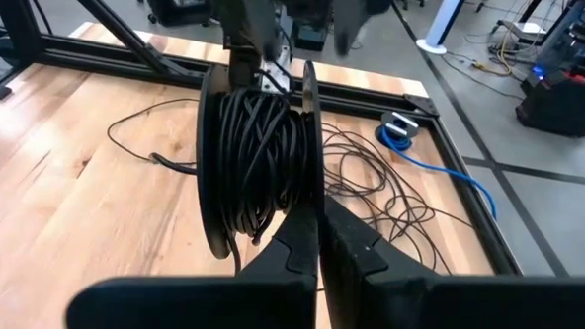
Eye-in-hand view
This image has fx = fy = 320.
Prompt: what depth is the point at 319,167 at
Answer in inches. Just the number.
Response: 4.0

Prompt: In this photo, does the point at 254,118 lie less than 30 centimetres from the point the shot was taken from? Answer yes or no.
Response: Yes.

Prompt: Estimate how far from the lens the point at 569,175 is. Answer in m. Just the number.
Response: 1.983

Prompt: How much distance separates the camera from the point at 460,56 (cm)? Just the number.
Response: 305.9

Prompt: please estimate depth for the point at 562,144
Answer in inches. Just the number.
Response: 87.7

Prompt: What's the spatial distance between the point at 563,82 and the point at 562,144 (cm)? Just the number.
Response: 42.9

